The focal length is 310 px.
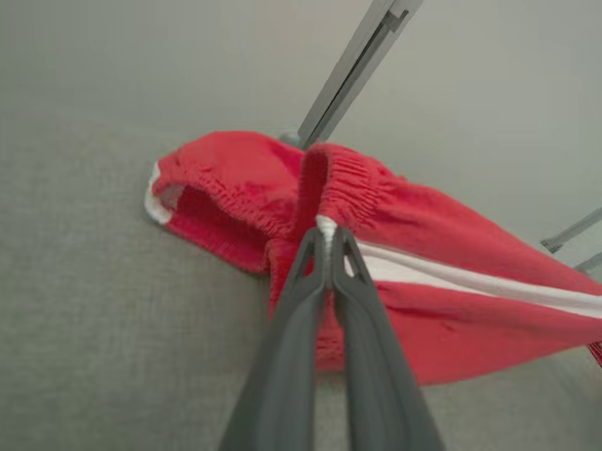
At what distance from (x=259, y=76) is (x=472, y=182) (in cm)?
53.4

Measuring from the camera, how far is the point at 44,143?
0.672 ft

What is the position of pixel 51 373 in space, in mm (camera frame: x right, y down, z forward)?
(-103, 61, 135)

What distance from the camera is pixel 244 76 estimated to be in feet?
1.496

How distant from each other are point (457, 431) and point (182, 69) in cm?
51.1

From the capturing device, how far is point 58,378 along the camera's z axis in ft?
0.442

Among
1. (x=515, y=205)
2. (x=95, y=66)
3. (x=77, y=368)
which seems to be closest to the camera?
(x=77, y=368)

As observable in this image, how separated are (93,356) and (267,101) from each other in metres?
0.431

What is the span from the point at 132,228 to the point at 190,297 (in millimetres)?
62

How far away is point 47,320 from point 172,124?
417 millimetres

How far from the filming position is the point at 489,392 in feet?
0.737

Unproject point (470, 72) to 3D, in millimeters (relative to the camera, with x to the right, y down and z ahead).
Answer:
(289, -262, 483)

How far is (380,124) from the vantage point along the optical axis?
21.49 inches

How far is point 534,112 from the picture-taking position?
0.555m

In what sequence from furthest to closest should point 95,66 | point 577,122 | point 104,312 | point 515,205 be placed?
point 515,205
point 577,122
point 95,66
point 104,312

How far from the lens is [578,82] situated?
511mm

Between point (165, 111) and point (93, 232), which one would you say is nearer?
point (93, 232)

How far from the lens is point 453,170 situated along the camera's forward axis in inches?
25.50

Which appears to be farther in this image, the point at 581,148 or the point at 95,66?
the point at 581,148

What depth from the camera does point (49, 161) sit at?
0.699 ft

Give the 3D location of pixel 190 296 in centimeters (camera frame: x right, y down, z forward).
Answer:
(-6.3, 4.1, 18.5)

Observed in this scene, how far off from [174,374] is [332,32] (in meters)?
0.451

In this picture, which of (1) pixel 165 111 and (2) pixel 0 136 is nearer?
(2) pixel 0 136
